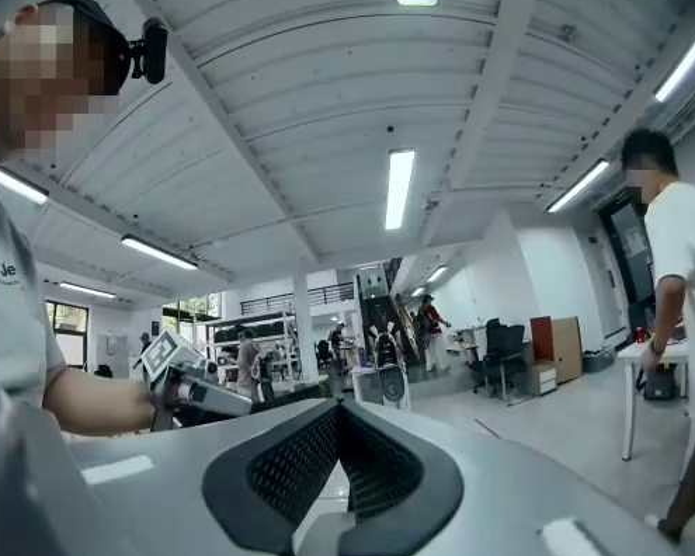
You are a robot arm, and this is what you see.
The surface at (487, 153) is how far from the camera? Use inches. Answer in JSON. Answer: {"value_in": 80.0}
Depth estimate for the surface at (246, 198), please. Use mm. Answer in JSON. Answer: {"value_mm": 2276}
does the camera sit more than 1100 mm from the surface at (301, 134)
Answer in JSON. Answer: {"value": true}
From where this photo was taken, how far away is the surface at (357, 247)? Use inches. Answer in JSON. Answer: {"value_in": 161.0}
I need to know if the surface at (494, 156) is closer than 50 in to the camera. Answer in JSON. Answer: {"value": false}
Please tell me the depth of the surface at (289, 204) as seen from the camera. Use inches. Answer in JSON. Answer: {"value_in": 99.9}
